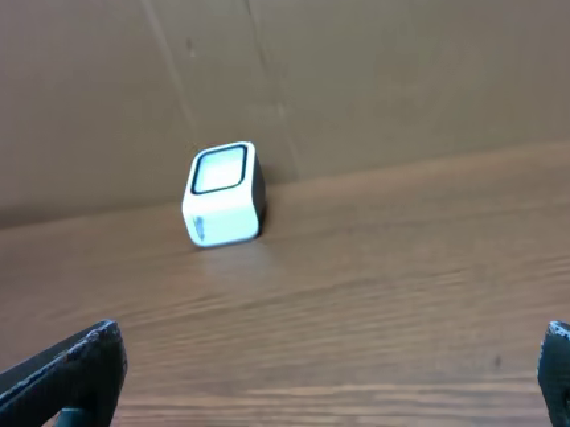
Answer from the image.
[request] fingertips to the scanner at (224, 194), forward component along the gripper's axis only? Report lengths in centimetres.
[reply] 39.2 cm
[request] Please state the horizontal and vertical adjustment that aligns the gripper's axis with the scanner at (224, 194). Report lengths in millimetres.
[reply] 129 mm left / 151 mm down
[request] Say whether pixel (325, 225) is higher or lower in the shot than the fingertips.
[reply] higher
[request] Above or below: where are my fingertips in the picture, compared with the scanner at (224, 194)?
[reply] below
